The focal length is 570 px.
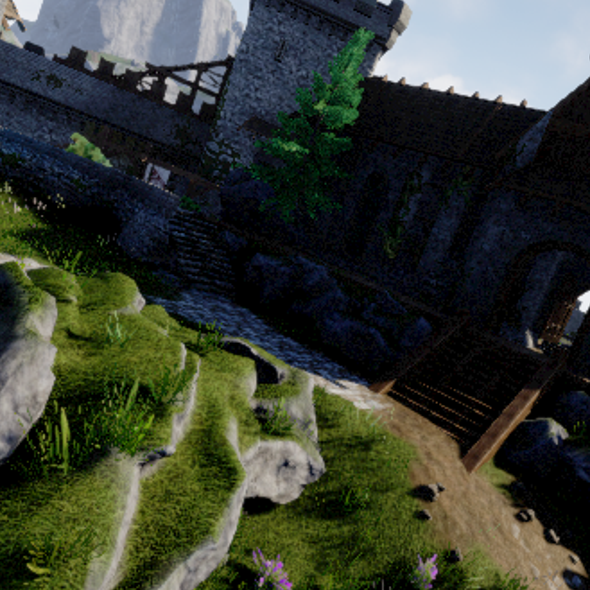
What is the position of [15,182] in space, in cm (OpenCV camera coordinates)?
(-1056, -427, 2217)

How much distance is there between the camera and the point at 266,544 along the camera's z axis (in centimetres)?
941

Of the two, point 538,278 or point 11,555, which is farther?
point 538,278

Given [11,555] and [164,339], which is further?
[164,339]

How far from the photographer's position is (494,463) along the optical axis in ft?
43.0

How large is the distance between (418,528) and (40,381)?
23.9 ft

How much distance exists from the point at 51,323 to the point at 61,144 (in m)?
40.6

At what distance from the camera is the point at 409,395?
15.3 m

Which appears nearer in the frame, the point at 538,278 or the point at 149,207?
the point at 149,207

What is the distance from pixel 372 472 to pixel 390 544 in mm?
1513

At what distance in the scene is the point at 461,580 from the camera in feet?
32.4

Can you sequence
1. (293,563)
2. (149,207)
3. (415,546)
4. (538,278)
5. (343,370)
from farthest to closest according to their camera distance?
1. (538,278)
2. (149,207)
3. (343,370)
4. (415,546)
5. (293,563)

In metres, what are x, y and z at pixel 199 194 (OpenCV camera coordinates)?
(-6.66, -7.09, 40.95)

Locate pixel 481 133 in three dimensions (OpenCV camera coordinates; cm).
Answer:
(788, -678, 2403)

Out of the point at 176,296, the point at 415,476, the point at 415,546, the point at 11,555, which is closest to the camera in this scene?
the point at 11,555

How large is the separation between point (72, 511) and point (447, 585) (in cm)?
667

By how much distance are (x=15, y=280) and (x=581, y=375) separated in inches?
606

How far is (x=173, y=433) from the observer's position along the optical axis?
7593 mm

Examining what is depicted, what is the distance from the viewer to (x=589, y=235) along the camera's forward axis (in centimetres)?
1806

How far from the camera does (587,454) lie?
517 inches

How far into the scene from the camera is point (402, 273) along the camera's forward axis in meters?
24.7

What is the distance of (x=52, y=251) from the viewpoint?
15.7 metres

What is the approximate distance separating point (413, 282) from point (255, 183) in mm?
8136
